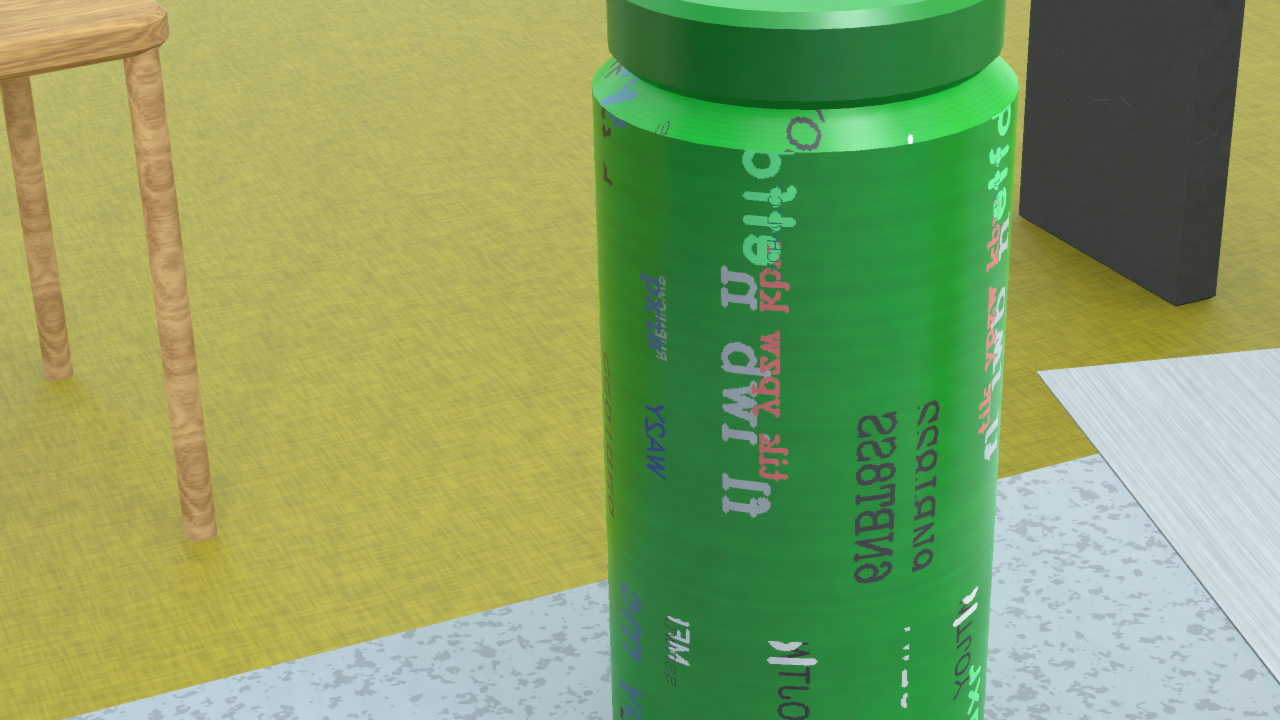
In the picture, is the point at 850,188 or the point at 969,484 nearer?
the point at 850,188

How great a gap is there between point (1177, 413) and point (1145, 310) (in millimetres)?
1751

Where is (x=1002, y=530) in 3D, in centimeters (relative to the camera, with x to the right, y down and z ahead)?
(8.0, 3.8, 47.8)

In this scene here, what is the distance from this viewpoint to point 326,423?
2.040 meters

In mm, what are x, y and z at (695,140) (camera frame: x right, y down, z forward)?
(8, -33, 326)

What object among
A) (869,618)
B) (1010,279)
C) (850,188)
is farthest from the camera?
(1010,279)

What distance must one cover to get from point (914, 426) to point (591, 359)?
1.812m

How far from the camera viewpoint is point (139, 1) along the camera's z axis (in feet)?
5.531

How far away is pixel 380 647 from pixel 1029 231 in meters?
2.061

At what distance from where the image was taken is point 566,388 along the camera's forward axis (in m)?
2.096

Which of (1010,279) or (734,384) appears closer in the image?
(734,384)

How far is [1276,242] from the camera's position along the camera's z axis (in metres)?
2.387

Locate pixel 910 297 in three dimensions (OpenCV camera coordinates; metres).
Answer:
(0.042, -0.010, 0.334)

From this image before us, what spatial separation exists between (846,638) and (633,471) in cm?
4.5

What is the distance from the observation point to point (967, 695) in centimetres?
38.0

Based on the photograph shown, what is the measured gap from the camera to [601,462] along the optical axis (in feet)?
6.421

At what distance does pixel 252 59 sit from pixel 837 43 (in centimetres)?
284.9

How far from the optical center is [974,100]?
332mm

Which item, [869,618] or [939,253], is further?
[869,618]

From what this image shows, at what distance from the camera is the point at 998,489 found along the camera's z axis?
494mm

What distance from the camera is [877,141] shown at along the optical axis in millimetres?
322

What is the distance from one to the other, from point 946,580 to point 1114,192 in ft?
6.532

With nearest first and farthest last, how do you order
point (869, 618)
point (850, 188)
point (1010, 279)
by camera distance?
point (850, 188)
point (869, 618)
point (1010, 279)
